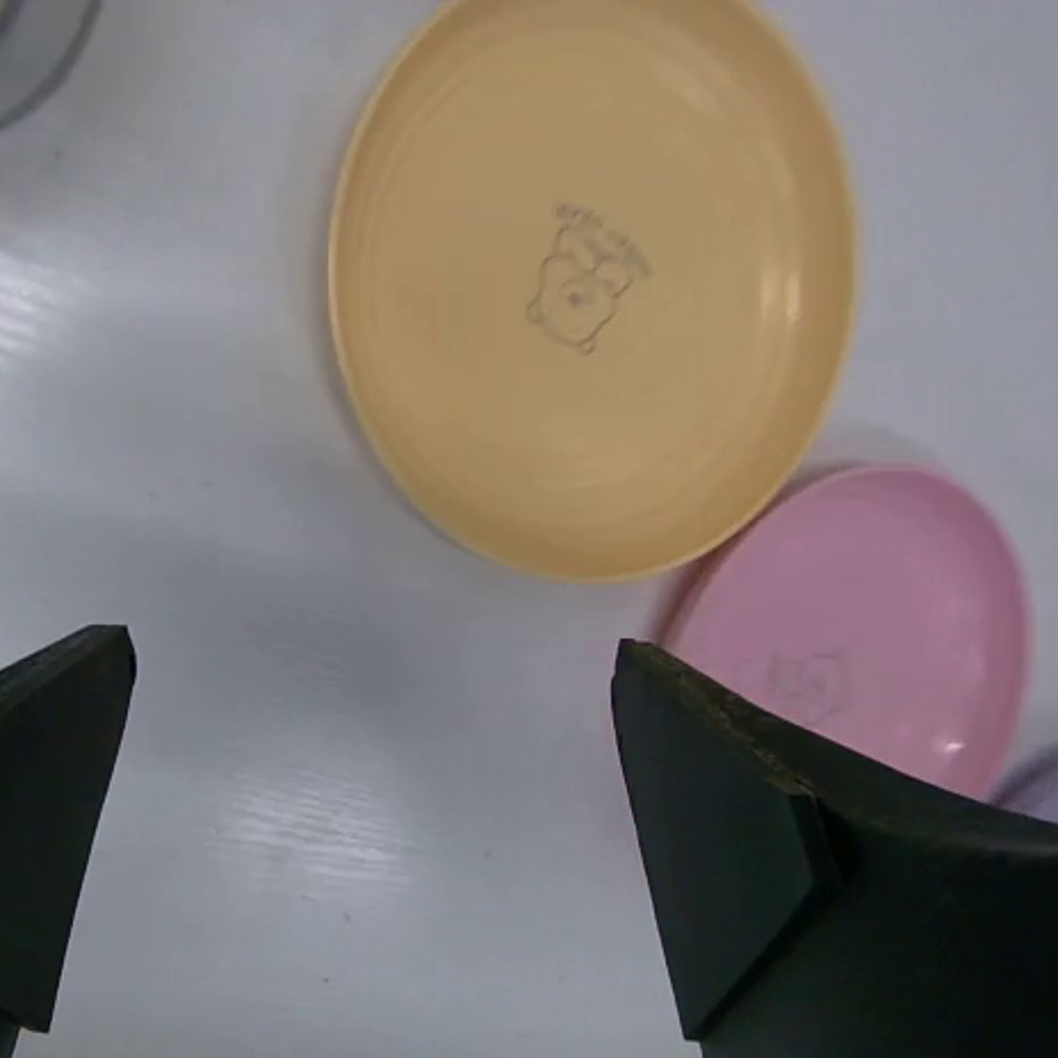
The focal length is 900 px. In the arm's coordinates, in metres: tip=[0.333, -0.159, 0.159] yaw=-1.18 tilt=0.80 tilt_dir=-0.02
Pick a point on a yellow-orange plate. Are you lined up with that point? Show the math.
Yellow-orange plate: pixel (591, 226)
Going straight down, the gripper lands at: (209, 535)
Error right in the picture ≈ 0.132 m
Error up in the picture ≈ 0.102 m
Picture right, in the arm's axes = (cos(yaw), sin(yaw)) = (cos(-1.18), sin(-1.18)) = (0.381, -0.925)
Picture up, in the arm's axes = (-sin(yaw), cos(yaw)) = (0.925, 0.381)
Move = error right · picture right + error up · picture up = 0.132 · (0.381, -0.925) + 0.102 · (0.925, 0.381) = (0.145, -0.083) m
New position = tip + move = (0.333, -0.159) + (0.145, -0.083) = (0.478, -0.242) m
Distance to move = √(0.145² + (-0.083)²) = 0.167 m
Lined up (within 0.02 m)? 0.167 ≥ 0.02, so no
